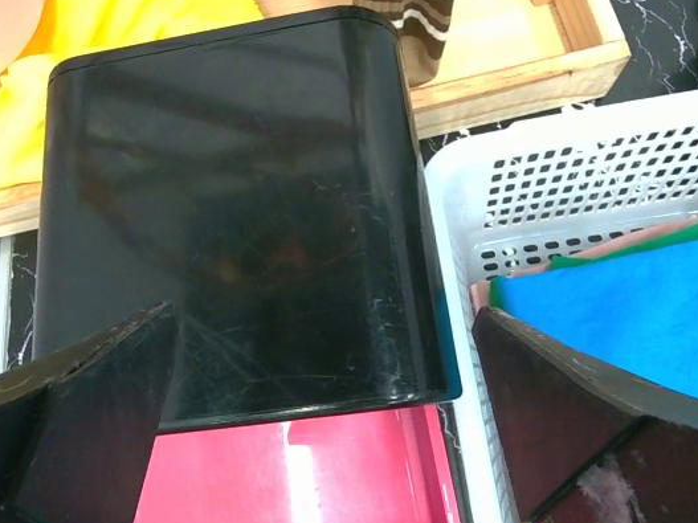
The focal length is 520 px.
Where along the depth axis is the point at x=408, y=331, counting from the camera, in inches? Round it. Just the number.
8
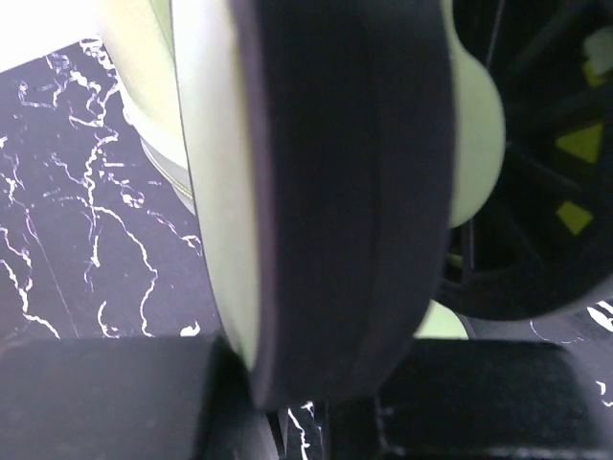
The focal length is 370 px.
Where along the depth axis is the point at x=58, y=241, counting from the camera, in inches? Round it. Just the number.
11
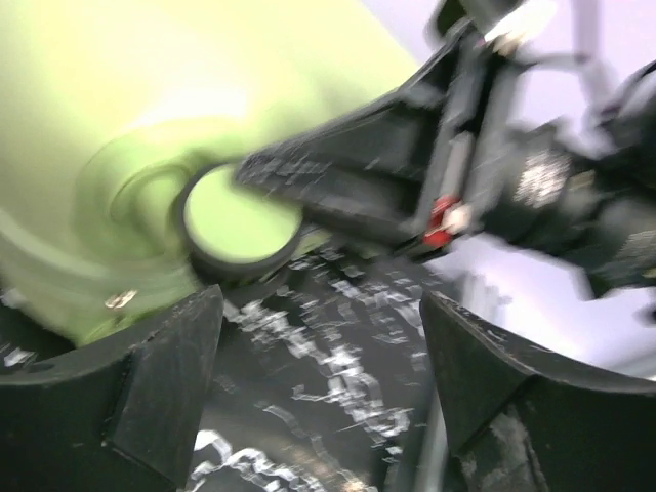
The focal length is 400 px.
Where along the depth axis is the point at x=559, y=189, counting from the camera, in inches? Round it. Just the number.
7
